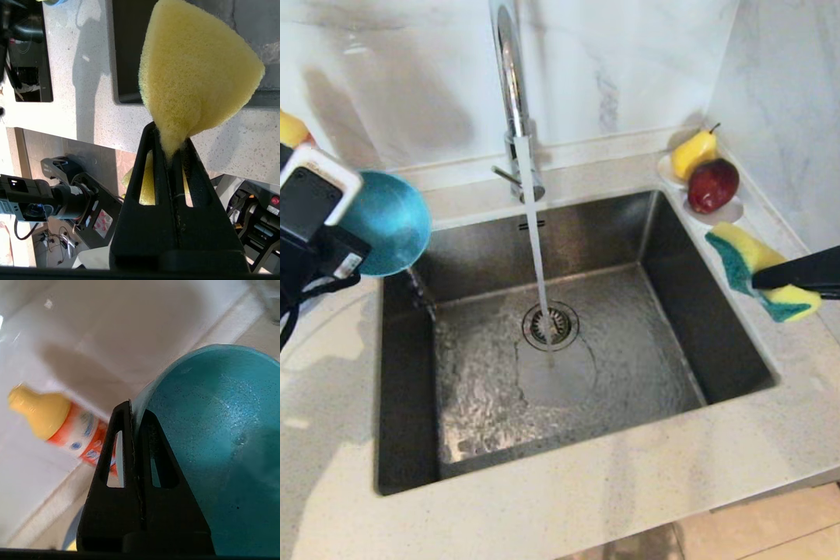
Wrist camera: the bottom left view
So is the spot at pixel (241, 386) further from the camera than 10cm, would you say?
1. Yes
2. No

1

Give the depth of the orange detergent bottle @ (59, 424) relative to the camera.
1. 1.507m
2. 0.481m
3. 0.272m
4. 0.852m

3

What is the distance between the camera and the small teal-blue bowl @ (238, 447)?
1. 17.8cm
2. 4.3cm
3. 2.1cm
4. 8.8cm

1

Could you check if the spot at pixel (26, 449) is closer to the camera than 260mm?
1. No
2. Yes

1

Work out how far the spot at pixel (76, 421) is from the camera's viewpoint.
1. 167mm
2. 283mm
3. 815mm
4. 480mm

2

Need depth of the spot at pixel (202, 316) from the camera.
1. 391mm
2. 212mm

1

